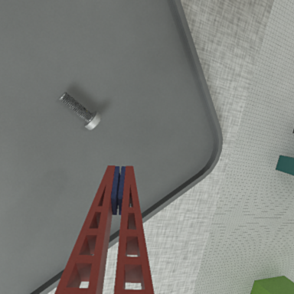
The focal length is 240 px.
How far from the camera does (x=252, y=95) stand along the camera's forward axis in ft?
4.427

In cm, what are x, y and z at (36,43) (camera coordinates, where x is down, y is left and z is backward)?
(-7.4, 7.9, -17.0)

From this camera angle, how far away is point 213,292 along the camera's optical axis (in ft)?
5.175

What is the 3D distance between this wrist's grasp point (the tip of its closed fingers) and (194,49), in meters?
0.151

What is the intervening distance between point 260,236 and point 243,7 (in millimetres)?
1737

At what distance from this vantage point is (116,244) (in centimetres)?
24.0

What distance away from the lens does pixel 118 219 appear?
0.231m

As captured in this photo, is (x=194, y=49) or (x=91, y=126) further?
(x=194, y=49)

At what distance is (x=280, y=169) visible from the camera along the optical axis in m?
1.542

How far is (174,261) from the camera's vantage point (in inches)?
11.01

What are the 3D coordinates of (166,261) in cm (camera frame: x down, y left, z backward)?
(12.9, -2.2, -27.4)

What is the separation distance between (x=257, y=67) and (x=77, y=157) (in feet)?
4.478

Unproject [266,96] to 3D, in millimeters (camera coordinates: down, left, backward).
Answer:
(-285, -676, -1400)

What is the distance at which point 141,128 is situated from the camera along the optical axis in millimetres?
221

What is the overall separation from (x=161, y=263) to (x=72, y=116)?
0.621 ft

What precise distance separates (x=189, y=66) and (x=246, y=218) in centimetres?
154.6

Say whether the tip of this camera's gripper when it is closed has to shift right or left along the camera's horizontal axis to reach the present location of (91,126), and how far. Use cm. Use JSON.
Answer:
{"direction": "left", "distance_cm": 3.0}

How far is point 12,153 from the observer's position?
0.178m

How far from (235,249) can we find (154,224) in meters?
1.547

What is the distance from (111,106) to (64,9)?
7.7 cm

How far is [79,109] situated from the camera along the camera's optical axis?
0.599 feet
